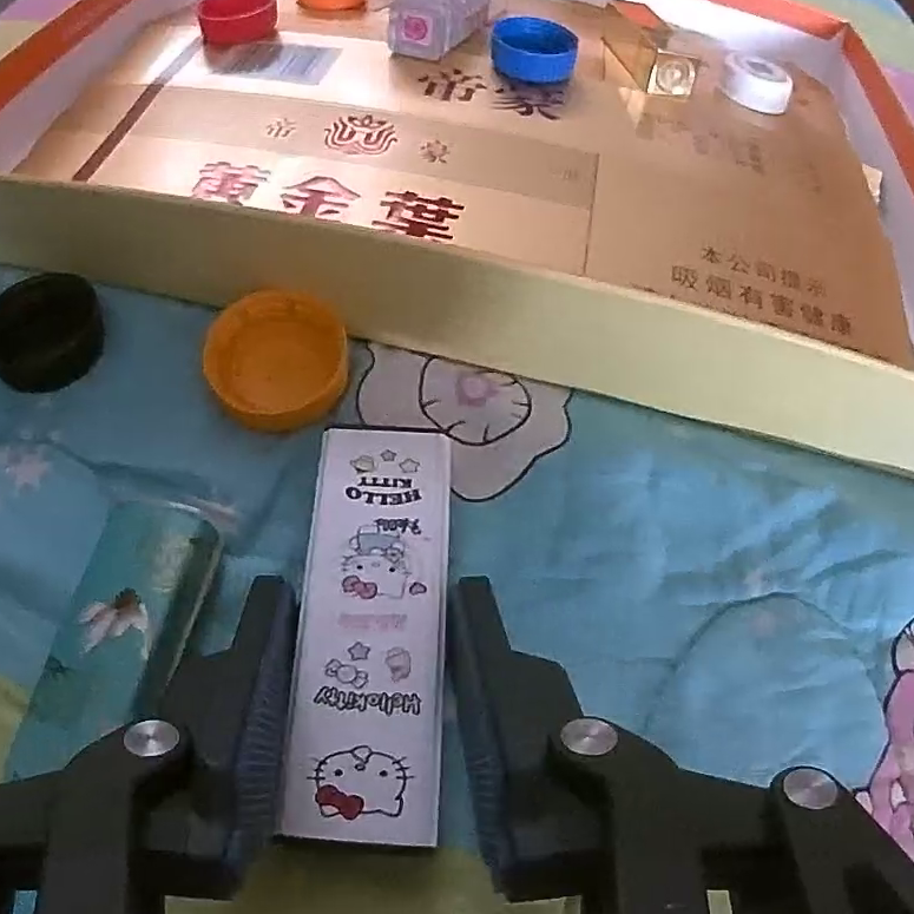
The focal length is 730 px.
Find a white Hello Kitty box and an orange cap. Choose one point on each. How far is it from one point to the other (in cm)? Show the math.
White Hello Kitty box: pixel (361, 776), depth ≈ 10.3 cm
Orange cap: pixel (275, 355), depth ≈ 15.3 cm
Offset across the image ≈ 7.1 cm
Depth offset = 15.3 - 10.3 = 5.0 cm
Distance = √(offset across the image² + depth offset²) = √(7.1² + 5.0²) = 8.7 cm
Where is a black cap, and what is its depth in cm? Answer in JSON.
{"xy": [39, 334], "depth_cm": 15.7}
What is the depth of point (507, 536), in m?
0.137
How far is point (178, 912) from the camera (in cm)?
9.6
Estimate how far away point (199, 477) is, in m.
0.145
